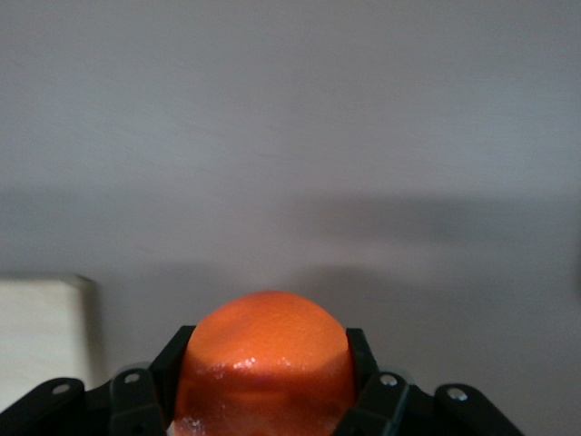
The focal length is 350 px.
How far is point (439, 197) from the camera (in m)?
0.241
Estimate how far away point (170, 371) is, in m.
0.125
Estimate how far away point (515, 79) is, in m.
0.231
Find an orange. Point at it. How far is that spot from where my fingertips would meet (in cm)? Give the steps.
Where the fingertips would meet: at (271, 355), depth: about 16.4 cm
Orange: at (267, 367), depth: about 11.8 cm
Forward = object depth - fingertip depth = 11.8 - 16.4 = -4.6 cm
Right of the fingertips: about 0.2 cm
Down from the fingertips: about -1.3 cm
Total distance = sqrt(forward^2 + right^2 + down^2) = sqrt((-4.6)^2 + 0.2^2 + (-1.3)^2) = 4.8 cm
